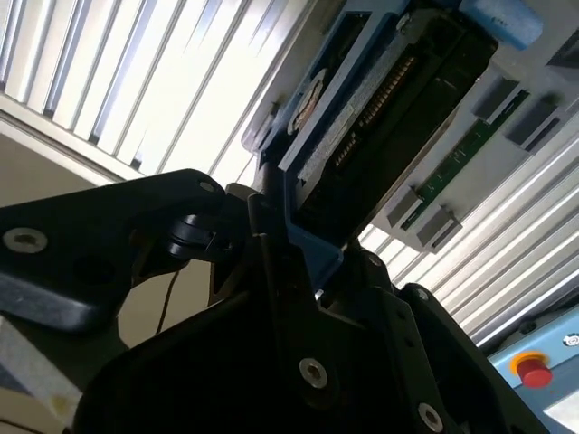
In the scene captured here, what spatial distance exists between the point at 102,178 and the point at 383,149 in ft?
0.958

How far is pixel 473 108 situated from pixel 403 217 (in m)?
0.102

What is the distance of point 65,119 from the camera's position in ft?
0.994

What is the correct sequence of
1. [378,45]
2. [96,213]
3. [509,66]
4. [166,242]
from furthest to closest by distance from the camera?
1. [509,66]
2. [378,45]
3. [166,242]
4. [96,213]

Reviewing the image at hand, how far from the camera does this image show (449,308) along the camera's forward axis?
1.276 ft

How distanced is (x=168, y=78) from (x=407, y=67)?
0.231 metres

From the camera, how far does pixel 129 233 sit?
0.083m

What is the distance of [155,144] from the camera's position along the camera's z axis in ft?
1.019

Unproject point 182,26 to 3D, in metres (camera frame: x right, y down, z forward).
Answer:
(-0.080, -0.142, 0.266)

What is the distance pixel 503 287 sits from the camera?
1.225 feet

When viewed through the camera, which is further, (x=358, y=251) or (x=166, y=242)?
(x=358, y=251)

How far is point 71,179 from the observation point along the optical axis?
1.082 feet

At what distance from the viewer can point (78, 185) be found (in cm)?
33.3

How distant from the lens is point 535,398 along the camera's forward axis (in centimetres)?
40.1

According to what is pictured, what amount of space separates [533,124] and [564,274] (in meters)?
0.185

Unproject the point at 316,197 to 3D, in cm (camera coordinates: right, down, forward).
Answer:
(0.9, -0.7, 12.4)

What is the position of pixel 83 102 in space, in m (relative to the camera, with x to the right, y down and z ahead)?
(-0.172, -0.095, 0.296)

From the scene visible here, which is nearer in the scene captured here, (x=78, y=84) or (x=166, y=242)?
(x=166, y=242)

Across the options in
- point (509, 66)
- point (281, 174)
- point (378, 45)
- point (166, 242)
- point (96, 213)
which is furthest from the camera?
point (509, 66)

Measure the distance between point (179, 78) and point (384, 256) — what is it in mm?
248

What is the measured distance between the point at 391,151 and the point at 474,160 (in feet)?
0.734

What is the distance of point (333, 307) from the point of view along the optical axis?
122 mm

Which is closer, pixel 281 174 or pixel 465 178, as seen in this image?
pixel 281 174
